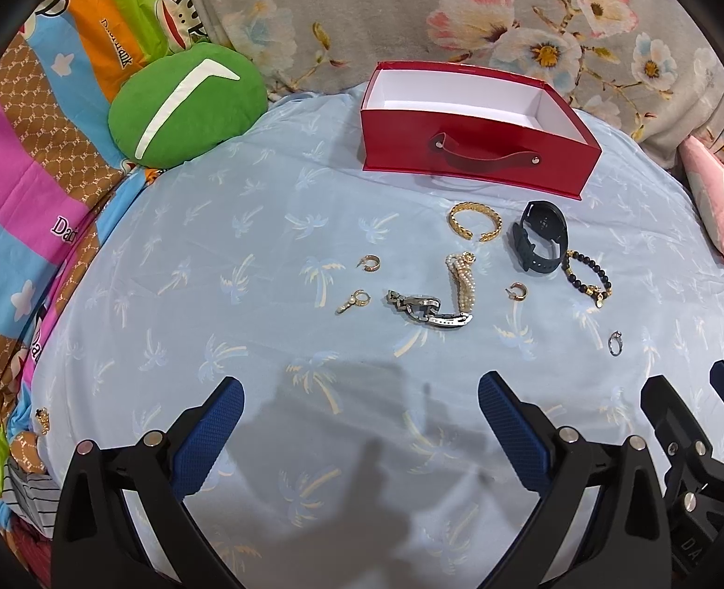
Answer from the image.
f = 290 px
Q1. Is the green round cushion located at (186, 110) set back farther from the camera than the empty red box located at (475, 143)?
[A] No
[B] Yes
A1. [B] Yes

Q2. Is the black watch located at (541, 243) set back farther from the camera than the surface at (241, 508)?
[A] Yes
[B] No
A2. [A] Yes

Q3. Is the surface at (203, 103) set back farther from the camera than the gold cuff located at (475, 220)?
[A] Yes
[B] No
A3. [A] Yes

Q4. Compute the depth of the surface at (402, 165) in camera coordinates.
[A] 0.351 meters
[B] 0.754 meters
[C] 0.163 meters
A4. [A] 0.351 meters

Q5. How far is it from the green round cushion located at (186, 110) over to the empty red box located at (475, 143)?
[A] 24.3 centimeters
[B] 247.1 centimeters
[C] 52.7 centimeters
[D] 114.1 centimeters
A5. [C] 52.7 centimeters

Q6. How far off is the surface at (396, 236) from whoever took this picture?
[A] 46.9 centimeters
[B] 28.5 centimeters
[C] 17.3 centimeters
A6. [B] 28.5 centimeters

